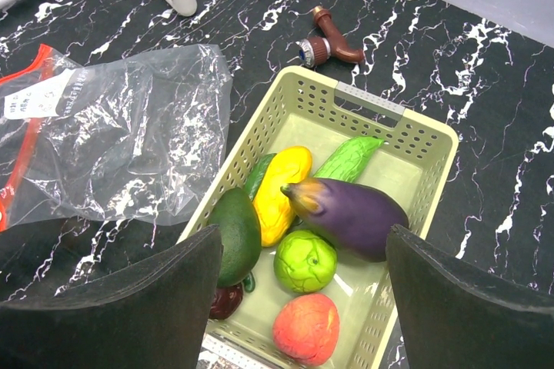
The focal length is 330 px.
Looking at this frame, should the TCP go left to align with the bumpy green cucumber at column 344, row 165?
no
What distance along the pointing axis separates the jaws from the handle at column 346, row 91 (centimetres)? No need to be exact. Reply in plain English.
The approach-axis offset between the TCP and the handle at column 346, row 91 is 23 cm.
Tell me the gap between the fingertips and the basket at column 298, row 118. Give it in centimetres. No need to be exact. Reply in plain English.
The separation between the fingertips and the basket at column 298, row 118 measures 31 cm.
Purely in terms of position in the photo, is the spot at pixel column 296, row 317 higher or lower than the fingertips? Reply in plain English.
In the photo, the spot at pixel column 296, row 317 appears lower than the fingertips.
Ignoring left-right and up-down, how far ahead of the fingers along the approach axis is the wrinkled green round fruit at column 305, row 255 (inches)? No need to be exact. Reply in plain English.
Looking down the gripper's axis, the fingertips are behind the wrinkled green round fruit at column 305, row 255 by 3 in.
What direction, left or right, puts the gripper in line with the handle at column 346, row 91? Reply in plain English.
To reach the handle at column 346, row 91, the hand has to go right.
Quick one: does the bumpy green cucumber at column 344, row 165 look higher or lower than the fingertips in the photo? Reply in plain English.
In the photo, the bumpy green cucumber at column 344, row 165 appears higher than the fingertips.
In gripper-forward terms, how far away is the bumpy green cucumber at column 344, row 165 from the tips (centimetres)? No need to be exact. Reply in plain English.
In the gripper's forward direction, the gap from the tips to the bumpy green cucumber at column 344, row 165 measures 18 cm.
